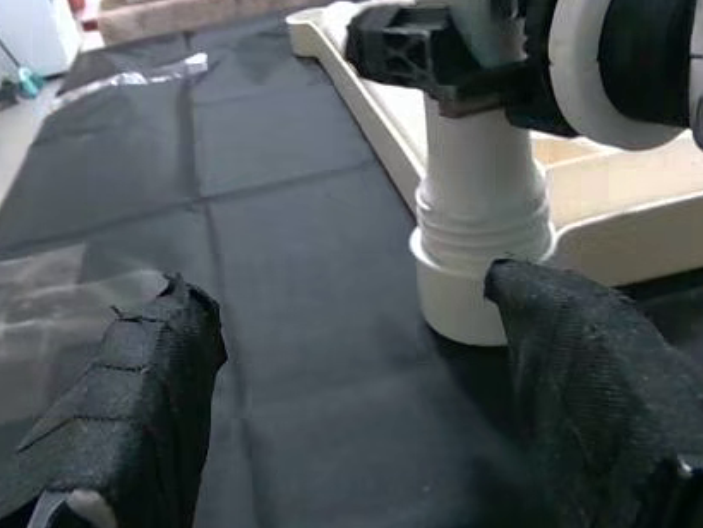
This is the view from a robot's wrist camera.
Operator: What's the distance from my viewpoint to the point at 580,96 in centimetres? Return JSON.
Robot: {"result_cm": 17.9}
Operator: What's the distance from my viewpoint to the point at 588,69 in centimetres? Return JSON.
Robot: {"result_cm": 17.6}
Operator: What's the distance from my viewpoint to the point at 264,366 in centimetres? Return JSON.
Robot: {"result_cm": 28.9}
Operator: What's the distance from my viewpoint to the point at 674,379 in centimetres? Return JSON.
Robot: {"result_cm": 7.1}
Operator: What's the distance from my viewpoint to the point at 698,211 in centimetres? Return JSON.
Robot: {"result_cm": 27.6}
